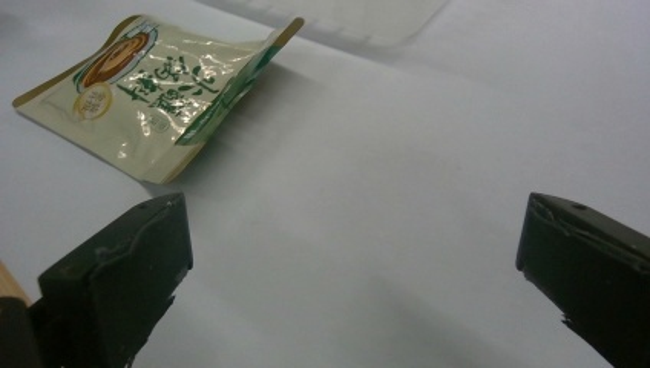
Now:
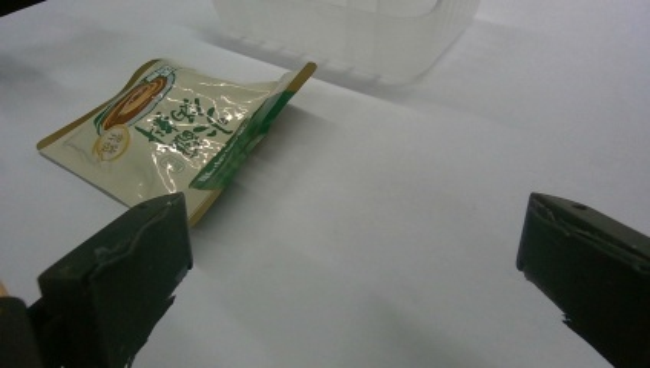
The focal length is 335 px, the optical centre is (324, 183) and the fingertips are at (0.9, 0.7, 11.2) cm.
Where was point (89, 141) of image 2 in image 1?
[69, 99]
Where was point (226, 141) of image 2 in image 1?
[212, 100]
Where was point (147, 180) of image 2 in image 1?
[132, 139]
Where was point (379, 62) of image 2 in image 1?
[369, 22]
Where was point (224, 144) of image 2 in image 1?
[210, 103]
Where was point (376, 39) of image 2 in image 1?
out of view
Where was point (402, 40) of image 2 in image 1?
out of view
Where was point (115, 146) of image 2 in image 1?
[97, 105]
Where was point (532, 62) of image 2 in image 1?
[525, 25]
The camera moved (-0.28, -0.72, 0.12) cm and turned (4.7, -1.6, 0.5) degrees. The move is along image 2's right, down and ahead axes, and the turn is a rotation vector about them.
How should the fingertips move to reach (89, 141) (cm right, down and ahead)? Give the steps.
In image 1: (69, 99)
Lens distortion: small
Without the rotation = (69, 99) rotated by (-4.7, 1.6, -0.5) degrees = (87, 131)
Disparity in y = 131 - 141 = -10 px
Pixels from centre = 131 - 183 = -52 px
Depth = (focal length * move down - pixels from centre * move ahead) / disparity = (335 * (-0.72) - (-52) * 0.12) / (-10) = (-241.2 - (-6.24)) / (-10) = -234.96 / (-10) = 23.5 cm
Right of the camera: about -16.7 cm
Down from the camera: about -3.0 cm
Offset = (right, down, depth) - fingertips = (-16.7, -3.0, 23.5) - (0.9, 0.7, 11.2) = (-17.6, -3.7, 12.3) cm
Between the fingers? no
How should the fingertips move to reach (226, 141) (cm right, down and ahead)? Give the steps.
In image 1: (212, 100)
Lens distortion: small
Without the rotation = (212, 100) rotated by (-4.7, 1.6, -0.5) degrees = (223, 130)
Disparity in y = 130 - 141 = -11 px
Pixels from centre = 130 - 183 = -53 px
Depth = (focal length * move down - pixels from centre * move ahead) / disparity = (335 * (-0.72) - (-53) * 0.12) / (-11) = (-241.2 - (-6.36)) / (-11) = -234.84 / (-11) = 21.3 cm
Right of the camera = (x - centre x) * depth / focal length = (226 - 324) * 21.3 / 335 = -6.2 cm
Down from the camera = (y - centre y) * depth / focal length = (141 - 183) * 21.3 / 335 = -2.7 cm
Offset = (right, down, depth) - fingertips = (-6.2, -2.7, 21.3) - (0.9, 0.7, 11.2) = (-7.1, -3.4, 10.1) cm
Between the fingers? no
